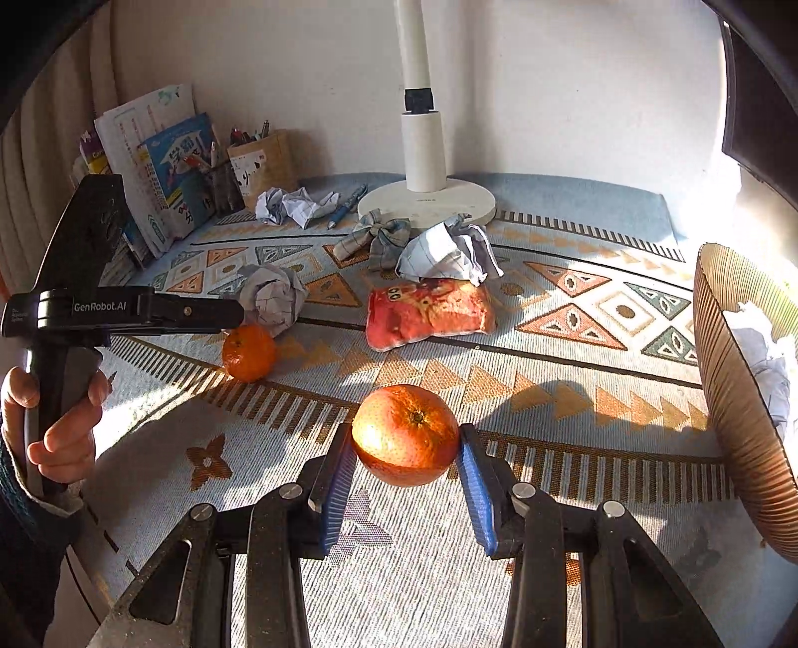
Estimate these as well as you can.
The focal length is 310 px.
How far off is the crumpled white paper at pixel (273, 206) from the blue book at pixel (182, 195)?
0.243 meters

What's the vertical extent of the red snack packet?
0.022 meters

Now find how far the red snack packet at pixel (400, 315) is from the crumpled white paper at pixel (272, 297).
0.091 meters

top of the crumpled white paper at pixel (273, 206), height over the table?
0.044 meters

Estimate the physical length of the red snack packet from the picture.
0.080 meters

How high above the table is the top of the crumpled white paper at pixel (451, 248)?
0.056 meters

